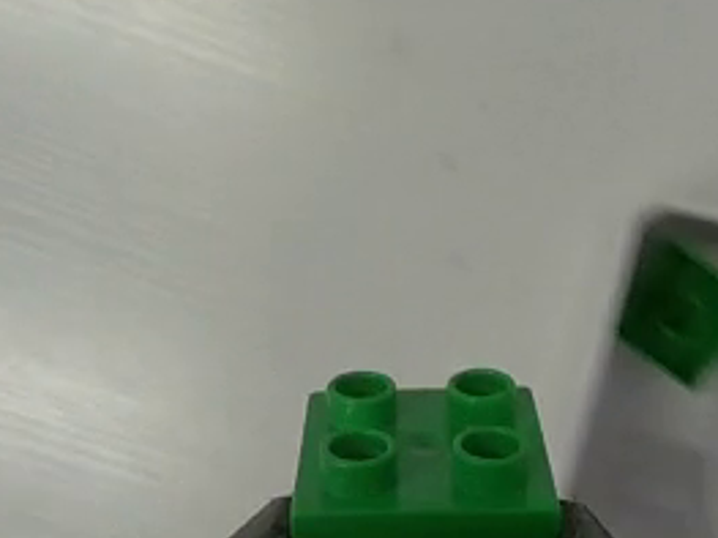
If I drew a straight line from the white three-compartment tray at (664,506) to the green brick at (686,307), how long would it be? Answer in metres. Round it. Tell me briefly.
About 0.07 meters apart.

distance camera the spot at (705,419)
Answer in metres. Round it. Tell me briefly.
0.31 meters from the camera.

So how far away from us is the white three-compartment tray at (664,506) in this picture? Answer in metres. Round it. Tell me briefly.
Approximately 0.32 meters.

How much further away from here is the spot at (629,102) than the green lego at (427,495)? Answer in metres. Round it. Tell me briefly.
0.19 meters behind.

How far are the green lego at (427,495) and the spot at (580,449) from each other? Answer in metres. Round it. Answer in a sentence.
That's roughly 0.20 meters.

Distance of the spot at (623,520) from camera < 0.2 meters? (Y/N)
N

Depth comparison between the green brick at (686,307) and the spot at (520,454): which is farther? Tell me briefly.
The green brick at (686,307).

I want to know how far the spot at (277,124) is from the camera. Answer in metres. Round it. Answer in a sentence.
It's roughly 0.33 meters from the lens.

